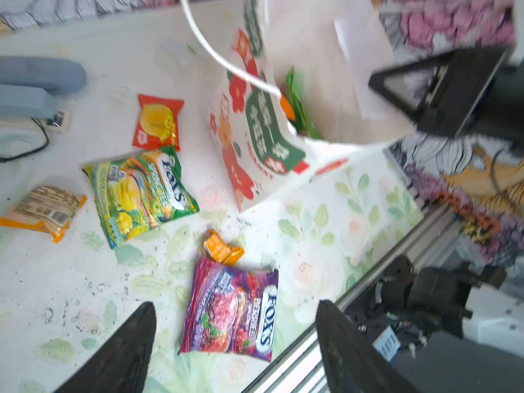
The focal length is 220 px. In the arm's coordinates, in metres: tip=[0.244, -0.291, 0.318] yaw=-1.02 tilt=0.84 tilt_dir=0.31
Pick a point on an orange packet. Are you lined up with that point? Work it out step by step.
Orange packet: at (224, 254)
Spot straight below the gripper: (189, 285)
Error right in the picture ≈ 0.056 m
Error up in the picture ≈ 0.045 m
Picture right, in the arm's axes = (cos(yaw), sin(yaw)) = (cos(-1.02), sin(-1.02)) = (0.523, -0.852)
Picture up, in the arm's axes = (-sin(yaw), cos(yaw)) = (0.852, 0.523)
Move = error right × picture right + error up × picture up = 0.056 × (0.523, -0.852) + 0.045 × (0.852, 0.523) = (0.068, -0.024) m
Target = tip + move = (0.244, -0.291) + (0.068, -0.024) = (0.312, -0.315) m
Length of the move = √(0.068² + (-0.024)²) = 0.072 m
Lined up (within 0.02 m)? 0.072 ≥ 0.02, so no
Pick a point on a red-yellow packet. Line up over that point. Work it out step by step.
Red-yellow packet: at (157, 124)
Spot straight below the gripper: (189, 285)
Error right in the picture ≈ -0.077 m
Error up in the picture ≈ 0.261 m
Picture right, in the arm's axes = (cos(yaw), sin(yaw)) = (cos(-1.02), sin(-1.02)) = (0.523, -0.852)
Picture up, in the arm's axes = (-sin(yaw), cos(yaw)) = (0.852, 0.523)
Move = error right × picture right + error up × picture up = -0.077 × (0.523, -0.852) + 0.261 × (0.852, 0.523) = (0.182, 0.202) m
Target = tip + move = (0.244, -0.291) + (0.182, 0.202) = (0.426, -0.089) m
Length of the move = √(0.182² + 0.202²) = 0.272 m
Already lined up (within 0.02 m)? 0.272 ≥ 0.02, so no
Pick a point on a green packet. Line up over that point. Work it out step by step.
Green packet: at (141, 195)
Spot straight below the gripper: (189, 285)
Error right in the picture ≈ -0.086 m
Error up in the picture ≈ 0.129 m
Picture right, in the arm's axes = (cos(yaw), sin(yaw)) = (cos(-1.02), sin(-1.02)) = (0.523, -0.852)
Picture up, in the arm's axes = (-sin(yaw), cos(yaw)) = (0.852, 0.523)
Move = error right × picture right + error up × picture up = -0.086 × (0.523, -0.852) + 0.129 × (0.852, 0.523) = (0.065, 0.141) m
Target = tip + move = (0.244, -0.291) + (0.065, 0.141) = (0.309, -0.150) m
Length of the move = √(0.065² + 0.141²) = 0.155 m
Already lined up (within 0.02 m)? 0.155 ≥ 0.02, so no
